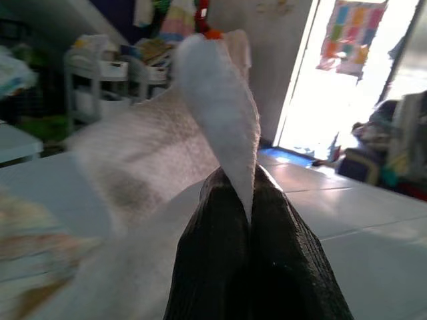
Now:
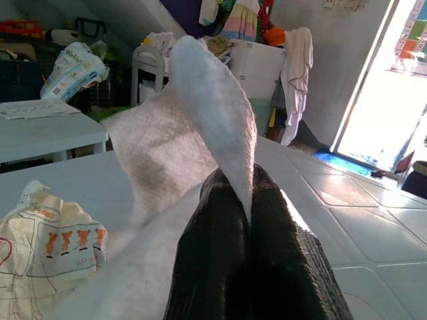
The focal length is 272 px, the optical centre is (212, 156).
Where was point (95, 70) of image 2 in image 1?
[20, 76]
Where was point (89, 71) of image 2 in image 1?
[11, 76]
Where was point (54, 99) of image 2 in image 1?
out of view
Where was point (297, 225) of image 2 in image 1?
on the gripper
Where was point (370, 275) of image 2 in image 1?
hidden
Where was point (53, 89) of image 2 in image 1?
out of view
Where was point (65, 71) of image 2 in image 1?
out of view
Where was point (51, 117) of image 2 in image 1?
out of view
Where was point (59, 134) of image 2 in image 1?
out of view
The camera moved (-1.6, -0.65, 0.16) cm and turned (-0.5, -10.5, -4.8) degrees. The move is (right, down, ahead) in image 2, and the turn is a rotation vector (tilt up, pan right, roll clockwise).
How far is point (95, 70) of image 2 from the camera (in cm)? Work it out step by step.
Match in image 1: (20, 76)
Lens distortion: small
Corrected for the turn = (20, 76) rotated by (0.5, 10.5, 4.8) degrees = (93, 69)
Disparity in x = 93 − 95 = -2 px, too small to triangulate
Depth by eye ≈ 151.8 cm
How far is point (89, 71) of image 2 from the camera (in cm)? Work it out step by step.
Match in image 1: (11, 76)
Lens distortion: small
Corrected for the turn = (11, 76) rotated by (0.5, 10.5, 4.8) degrees = (86, 69)
Disparity in x = 86 − 89 = -3 px, too small to triangulate
Depth by eye ≈ 149.5 cm
